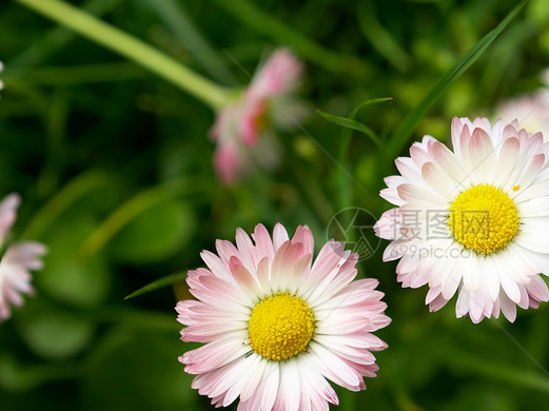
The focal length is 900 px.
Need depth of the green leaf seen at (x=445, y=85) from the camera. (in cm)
12.0 cm.
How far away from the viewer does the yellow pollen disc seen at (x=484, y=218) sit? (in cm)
11.5 cm.
